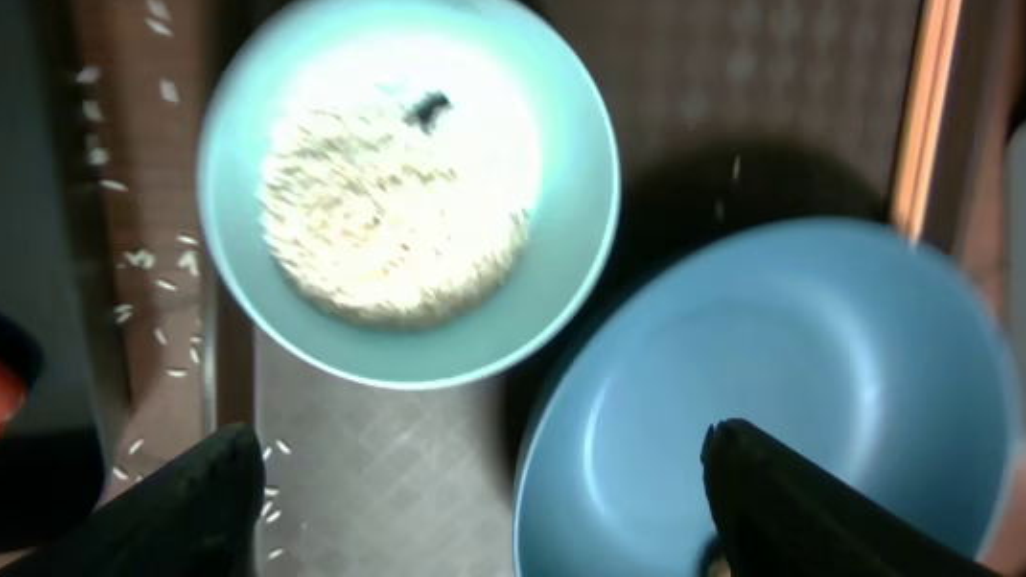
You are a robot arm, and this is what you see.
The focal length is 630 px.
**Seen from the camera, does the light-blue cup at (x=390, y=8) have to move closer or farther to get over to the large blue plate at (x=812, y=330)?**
farther

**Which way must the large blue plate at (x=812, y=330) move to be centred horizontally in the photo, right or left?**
left

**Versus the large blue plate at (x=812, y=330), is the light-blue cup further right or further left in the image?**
left

